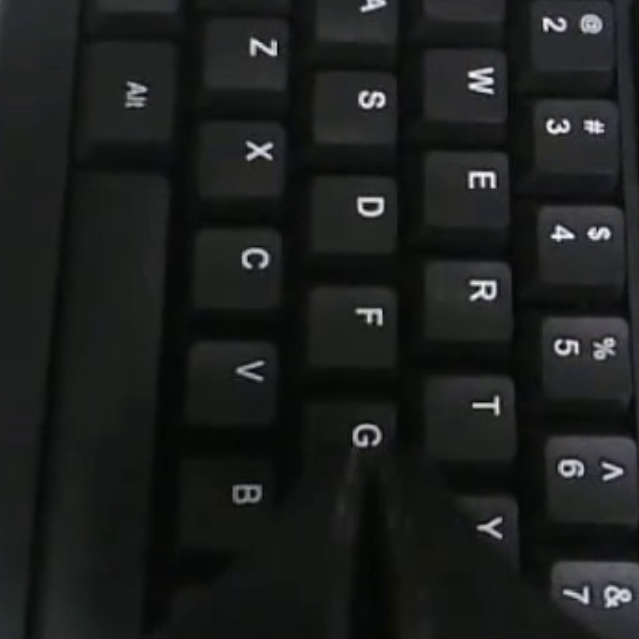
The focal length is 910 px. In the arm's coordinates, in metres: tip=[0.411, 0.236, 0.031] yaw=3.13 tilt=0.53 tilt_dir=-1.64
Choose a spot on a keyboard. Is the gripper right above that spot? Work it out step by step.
Keyboard: at (351, 170)
Spot straight below the gripper: (359, 539)
Offset right in the image ≈ -0.002 m
Offset up in the image ≈ 0.061 m
Image right, in the arm's axes = (cos(yaw), sin(yaw)) = (cos(3.13), sin(3.13)) = (-1.000, 0.012)
Image up, in the arm's axes = (-sin(yaw), cos(yaw)) = (-0.012, -1.000)
Move = offset right × image right + offset up × image up = -0.002 × (-1.000, 0.012) + 0.061 × (-0.012, -1.000) = (0.001, -0.061) m
Target = tip + move = (0.411, 0.236) + (0.001, -0.061) = (0.412, 0.175) m
Distance to move = √(0.001² + (-0.061)²) = 0.061 m
Lined up (within 0.02 m)? 0.061 ≥ 0.02, so no
